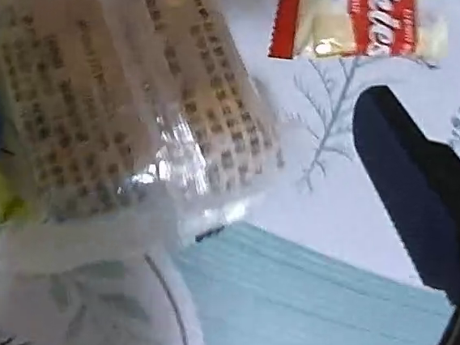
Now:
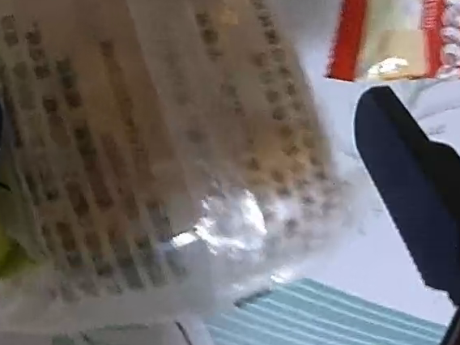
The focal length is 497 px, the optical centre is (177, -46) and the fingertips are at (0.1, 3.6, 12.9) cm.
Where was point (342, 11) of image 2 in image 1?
[280, 1]
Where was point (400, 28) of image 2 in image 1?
[328, 13]
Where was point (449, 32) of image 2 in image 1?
[374, 15]
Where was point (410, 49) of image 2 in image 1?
[338, 30]
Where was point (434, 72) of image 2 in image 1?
[364, 49]
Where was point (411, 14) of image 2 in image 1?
[337, 1]
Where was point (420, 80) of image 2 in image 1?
[353, 57]
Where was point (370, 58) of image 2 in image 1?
[304, 39]
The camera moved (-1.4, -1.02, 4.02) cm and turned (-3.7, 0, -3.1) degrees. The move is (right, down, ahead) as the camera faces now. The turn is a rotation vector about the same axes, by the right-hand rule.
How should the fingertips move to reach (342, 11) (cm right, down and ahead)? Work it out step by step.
Same point in image 1: (280, 1)
Lens distortion: too large to triangulate
Depth by eye ≈ 15.9 cm
Right of the camera ≈ 5.5 cm
Down from the camera ≈ 1.9 cm
From the fingertips = (right, down, depth) - fingertips = (5.5, 1.9, 15.9) - (0.1, 3.6, 12.9) = (5.4, -1.7, 3.0) cm
If I closed now, would that point be between the fingertips? no
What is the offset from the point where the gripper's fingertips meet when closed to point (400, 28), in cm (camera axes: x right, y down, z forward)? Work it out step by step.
Same point in image 1: (328, 13)
Lens distortion: too large to triangulate
Depth by eye ≈ 15.0 cm
Right of the camera ≈ 7.3 cm
Down from the camera ≈ 2.4 cm
From the fingertips = (right, down, depth) - fingertips = (7.3, 2.4, 15.0) - (0.1, 3.6, 12.9) = (7.2, -1.2, 2.1) cm
If I closed now, would that point be between the fingertips? no
